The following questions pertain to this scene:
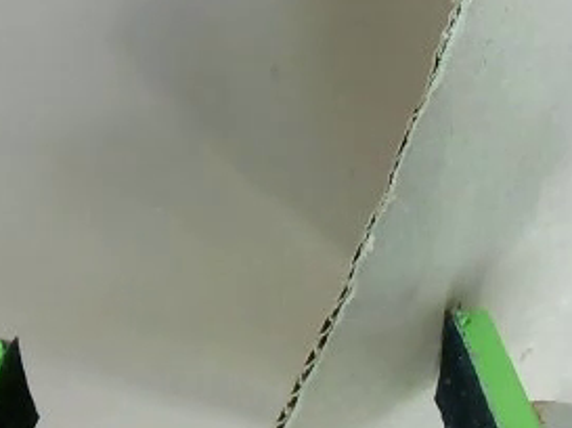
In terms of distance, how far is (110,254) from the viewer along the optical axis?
30.7cm

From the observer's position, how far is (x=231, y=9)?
0.274m

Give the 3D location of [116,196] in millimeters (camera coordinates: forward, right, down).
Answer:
(298, -67, -7)

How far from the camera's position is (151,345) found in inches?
12.73

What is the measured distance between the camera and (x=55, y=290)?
31.1cm

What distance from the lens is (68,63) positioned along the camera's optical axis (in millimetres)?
277

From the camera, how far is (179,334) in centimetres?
32.3

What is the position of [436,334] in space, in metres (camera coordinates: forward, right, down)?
(0.147, 0.030, 0.024)

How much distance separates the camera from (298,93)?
288mm

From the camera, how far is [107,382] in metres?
0.329

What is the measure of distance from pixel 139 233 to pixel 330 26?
0.368 ft

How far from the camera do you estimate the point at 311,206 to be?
0.305 meters

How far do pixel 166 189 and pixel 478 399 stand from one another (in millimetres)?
197

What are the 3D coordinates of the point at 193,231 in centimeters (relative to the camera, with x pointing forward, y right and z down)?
(30.5, -3.7, 0.7)
